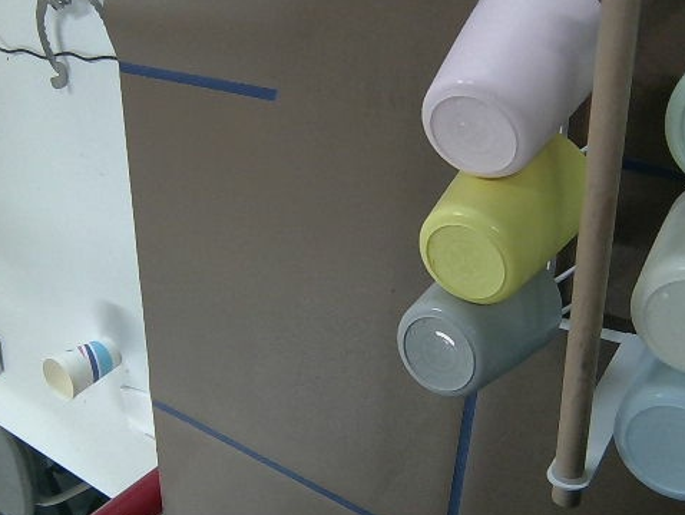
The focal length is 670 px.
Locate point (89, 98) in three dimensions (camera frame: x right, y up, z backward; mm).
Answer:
(-322, 203, -859)

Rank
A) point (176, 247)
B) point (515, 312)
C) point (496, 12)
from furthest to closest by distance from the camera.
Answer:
point (176, 247) → point (515, 312) → point (496, 12)

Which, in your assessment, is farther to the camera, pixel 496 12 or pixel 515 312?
pixel 515 312

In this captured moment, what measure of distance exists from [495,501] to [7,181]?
0.86 meters

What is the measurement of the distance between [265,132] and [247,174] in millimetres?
47

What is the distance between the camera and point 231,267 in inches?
26.16

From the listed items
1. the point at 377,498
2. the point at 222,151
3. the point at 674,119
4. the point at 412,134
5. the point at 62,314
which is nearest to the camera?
the point at 674,119

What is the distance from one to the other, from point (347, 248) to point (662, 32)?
0.944 feet

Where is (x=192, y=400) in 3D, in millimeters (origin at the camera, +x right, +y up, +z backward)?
(-175, -168, -778)

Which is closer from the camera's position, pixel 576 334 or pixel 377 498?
pixel 576 334

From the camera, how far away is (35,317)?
113.2 cm

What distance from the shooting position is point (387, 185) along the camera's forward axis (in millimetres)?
531

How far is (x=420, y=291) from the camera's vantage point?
54.8 centimetres

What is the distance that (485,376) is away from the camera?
35.0cm

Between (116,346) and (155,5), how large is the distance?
1.902ft

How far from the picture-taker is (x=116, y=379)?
1.06 meters

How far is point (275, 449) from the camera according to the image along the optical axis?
0.72 meters

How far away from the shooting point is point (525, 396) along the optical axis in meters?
0.53

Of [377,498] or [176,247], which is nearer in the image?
[377,498]

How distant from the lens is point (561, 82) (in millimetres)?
303

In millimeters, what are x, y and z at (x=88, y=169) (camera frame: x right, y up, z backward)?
(-345, 118, -912)

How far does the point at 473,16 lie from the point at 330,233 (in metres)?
0.28

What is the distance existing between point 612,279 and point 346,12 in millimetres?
273
